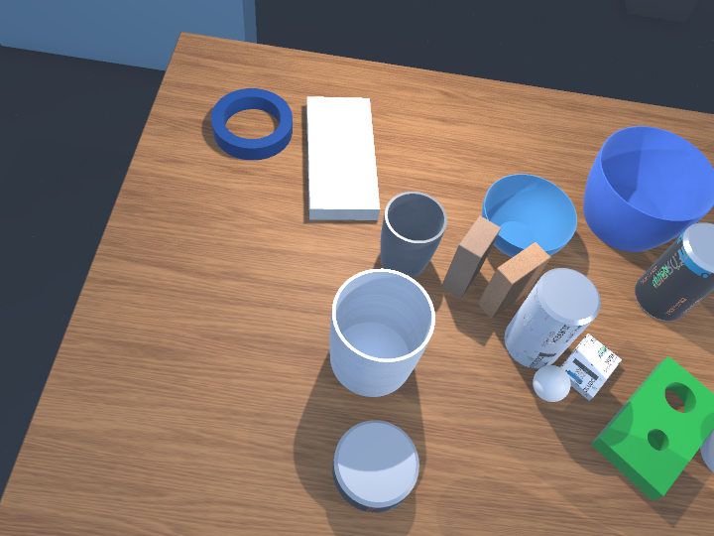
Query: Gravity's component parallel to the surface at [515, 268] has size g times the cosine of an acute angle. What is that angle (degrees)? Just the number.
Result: 90
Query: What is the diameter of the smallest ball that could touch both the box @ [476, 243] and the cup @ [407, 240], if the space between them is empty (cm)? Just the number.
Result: 2
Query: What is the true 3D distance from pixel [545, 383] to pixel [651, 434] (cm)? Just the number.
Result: 13
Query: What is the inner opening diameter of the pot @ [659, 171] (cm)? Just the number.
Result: 14
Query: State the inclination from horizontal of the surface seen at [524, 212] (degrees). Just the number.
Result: 44
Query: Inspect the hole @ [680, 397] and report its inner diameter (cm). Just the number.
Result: 4
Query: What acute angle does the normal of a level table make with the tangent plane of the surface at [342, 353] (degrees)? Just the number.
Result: 1
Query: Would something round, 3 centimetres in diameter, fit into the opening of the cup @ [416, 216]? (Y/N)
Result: Y
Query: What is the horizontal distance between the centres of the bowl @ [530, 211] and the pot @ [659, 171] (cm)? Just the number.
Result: 16
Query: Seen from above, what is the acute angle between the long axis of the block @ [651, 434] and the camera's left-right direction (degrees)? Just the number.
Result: 44
